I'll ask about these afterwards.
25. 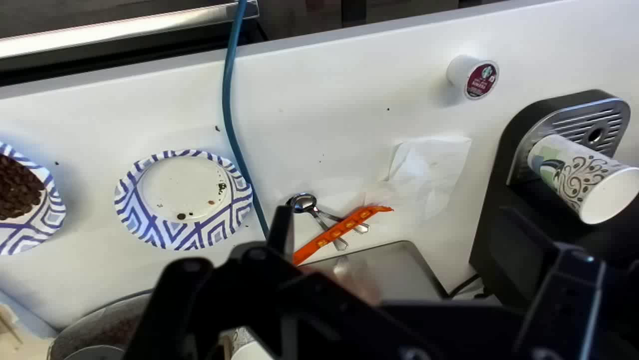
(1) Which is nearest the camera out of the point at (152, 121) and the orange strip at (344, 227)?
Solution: point at (152, 121)
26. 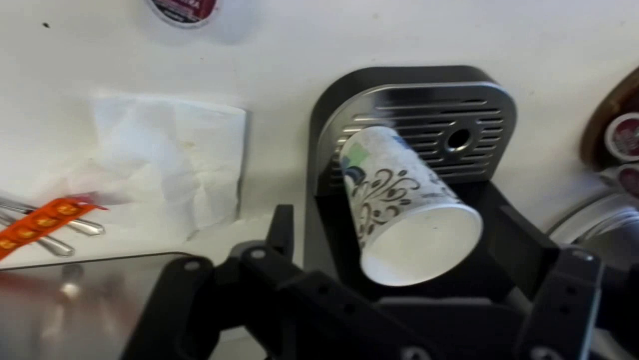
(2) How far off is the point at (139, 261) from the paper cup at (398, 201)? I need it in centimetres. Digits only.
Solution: 32.2
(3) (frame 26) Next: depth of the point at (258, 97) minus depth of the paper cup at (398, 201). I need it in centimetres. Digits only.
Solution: 8.0
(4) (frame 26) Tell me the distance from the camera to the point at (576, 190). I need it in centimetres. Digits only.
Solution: 53.8
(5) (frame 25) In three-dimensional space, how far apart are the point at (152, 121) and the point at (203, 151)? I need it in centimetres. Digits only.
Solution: 6.7
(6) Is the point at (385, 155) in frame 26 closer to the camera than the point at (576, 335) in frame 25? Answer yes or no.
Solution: No
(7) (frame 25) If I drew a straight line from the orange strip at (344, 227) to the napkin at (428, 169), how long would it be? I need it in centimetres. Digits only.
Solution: 15.5
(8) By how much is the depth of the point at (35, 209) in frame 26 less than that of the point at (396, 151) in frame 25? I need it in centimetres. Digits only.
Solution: 17.4
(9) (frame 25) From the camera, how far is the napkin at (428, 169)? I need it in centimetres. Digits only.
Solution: 55.2
